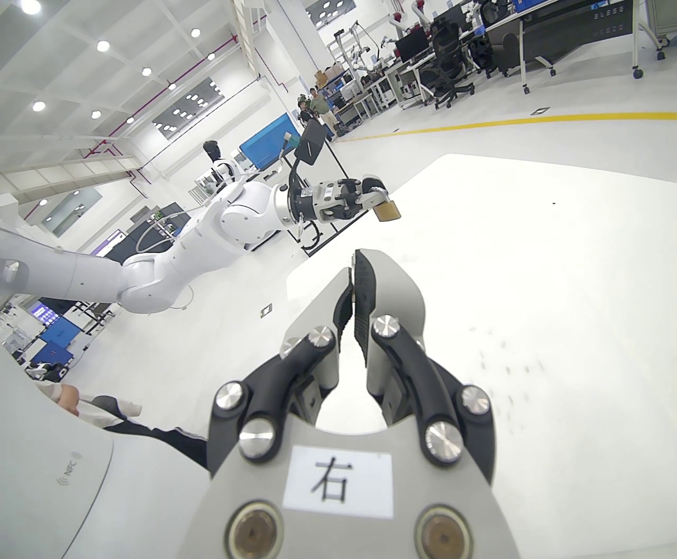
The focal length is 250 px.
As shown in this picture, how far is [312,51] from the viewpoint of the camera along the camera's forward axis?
5016mm

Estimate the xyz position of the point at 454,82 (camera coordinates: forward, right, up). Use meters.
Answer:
(3.750, 1.708, 2.832)

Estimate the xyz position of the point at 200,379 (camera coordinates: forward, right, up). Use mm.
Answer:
(2268, -1325, -1049)

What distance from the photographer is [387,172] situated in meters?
3.063

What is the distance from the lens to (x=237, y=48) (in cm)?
555.9

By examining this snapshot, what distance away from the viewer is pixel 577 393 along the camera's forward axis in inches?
8.12

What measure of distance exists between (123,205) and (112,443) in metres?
7.439

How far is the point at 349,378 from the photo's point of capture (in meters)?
0.367

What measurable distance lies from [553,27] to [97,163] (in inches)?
312.85

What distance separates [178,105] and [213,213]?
736.7 centimetres

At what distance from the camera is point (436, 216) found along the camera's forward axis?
521mm

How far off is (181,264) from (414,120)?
4.588 meters

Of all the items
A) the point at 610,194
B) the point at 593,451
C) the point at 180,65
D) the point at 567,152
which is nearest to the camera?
the point at 593,451

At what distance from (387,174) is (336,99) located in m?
3.594

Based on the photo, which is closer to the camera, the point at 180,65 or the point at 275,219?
the point at 275,219

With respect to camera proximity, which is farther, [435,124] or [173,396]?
[435,124]

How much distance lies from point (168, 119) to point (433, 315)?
7.690m

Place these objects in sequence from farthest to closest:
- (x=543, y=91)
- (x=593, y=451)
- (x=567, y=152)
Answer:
(x=543, y=91) > (x=567, y=152) > (x=593, y=451)

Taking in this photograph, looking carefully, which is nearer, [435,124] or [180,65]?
[435,124]

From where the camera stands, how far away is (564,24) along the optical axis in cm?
188.4

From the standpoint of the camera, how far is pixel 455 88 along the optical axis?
12.134ft

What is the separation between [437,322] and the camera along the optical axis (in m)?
0.343

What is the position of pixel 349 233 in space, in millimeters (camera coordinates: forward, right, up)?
(719, 23, 96)
